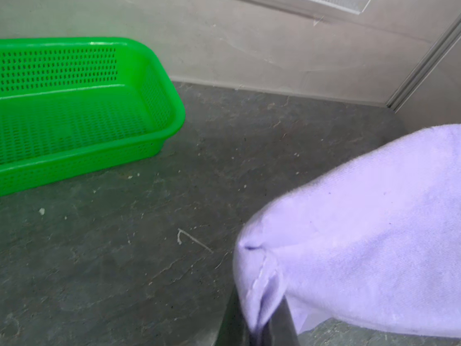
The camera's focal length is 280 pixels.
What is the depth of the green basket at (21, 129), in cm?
45.9
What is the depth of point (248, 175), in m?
0.588
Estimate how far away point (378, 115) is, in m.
0.923
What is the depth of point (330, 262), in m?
0.121
